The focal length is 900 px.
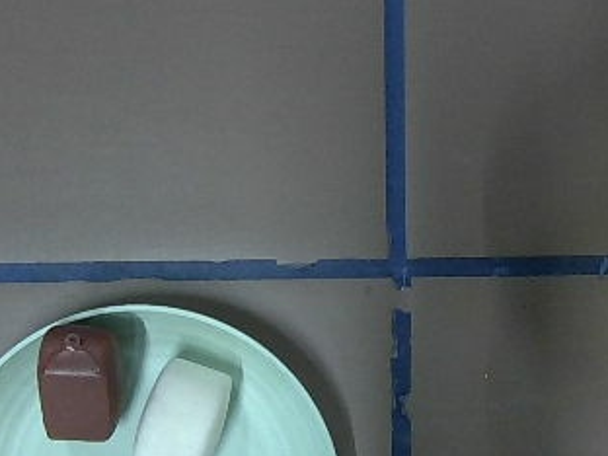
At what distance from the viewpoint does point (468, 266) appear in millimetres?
461

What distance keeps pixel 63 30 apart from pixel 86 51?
0.050 feet

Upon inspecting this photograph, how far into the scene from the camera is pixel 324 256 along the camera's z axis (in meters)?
0.464

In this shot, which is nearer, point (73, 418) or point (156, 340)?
point (73, 418)

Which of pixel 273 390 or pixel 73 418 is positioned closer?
pixel 73 418

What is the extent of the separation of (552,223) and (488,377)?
3.38 inches

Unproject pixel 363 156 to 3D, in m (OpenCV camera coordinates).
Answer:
(0.030, -0.036, 0.462)

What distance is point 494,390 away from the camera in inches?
18.19

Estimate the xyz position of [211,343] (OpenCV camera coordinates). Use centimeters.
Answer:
(-4.7, 5.9, 45.6)

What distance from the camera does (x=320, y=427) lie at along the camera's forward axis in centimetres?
44.2

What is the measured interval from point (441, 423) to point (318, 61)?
0.196 metres

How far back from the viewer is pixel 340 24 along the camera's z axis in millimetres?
461

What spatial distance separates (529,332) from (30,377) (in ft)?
0.834

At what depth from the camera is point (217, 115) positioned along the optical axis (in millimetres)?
464

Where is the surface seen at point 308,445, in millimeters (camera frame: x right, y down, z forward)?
(2, 110, 451)

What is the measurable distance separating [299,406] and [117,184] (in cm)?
14.5

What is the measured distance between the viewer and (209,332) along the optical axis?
453 millimetres

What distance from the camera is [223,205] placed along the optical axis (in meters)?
0.465

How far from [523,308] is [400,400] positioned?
0.260 feet

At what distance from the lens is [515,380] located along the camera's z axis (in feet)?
1.515

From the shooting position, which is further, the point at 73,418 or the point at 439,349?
the point at 439,349
